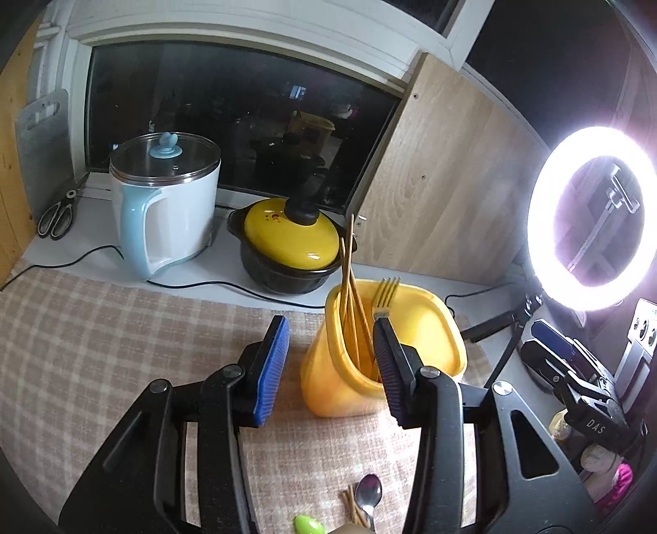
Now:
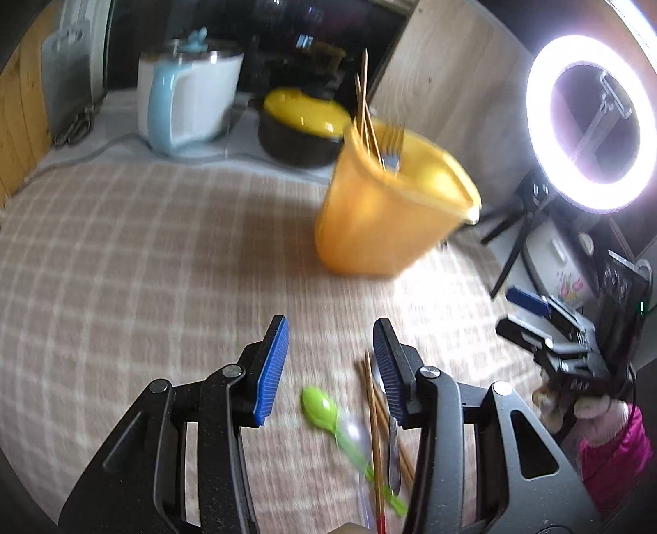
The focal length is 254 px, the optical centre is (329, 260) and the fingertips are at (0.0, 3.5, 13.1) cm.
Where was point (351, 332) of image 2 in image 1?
[336, 468]
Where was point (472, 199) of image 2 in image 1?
[459, 355]
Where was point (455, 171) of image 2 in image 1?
[444, 314]
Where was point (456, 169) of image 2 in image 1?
[445, 312]
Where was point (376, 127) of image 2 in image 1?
[365, 286]
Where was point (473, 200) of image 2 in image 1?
[459, 357]
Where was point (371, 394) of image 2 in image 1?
[353, 516]
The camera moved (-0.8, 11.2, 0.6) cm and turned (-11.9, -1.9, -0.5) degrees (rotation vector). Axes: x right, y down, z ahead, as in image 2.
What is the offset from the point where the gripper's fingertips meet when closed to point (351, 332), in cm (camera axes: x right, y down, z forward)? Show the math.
In image 1: (336, 468)
Lens distortion: too large to triangulate
Depth ≈ 24.9 cm
Right of the camera ≈ 2.2 cm
Down from the camera ≈ 7.3 cm
From the fingertips = (right, down, depth) - fingertips = (2.2, 7.3, 24.9) - (0.0, 3.5, 13.1) = (2.2, 3.8, 11.8) cm
Would closing now pinch that exact spot? no
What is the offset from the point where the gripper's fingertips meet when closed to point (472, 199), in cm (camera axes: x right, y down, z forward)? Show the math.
In image 1: (459, 355)
Lens distortion: too large to triangulate
Depth ≈ 22.6 cm
Right of the camera ≈ 14.6 cm
Down from the camera ≈ -6.2 cm
From the fingertips = (right, down, depth) - fingertips = (14.6, -6.2, 22.6) - (0.0, 3.5, 13.1) = (14.6, -9.7, 9.5) cm
Would closing now pinch that exact spot? no
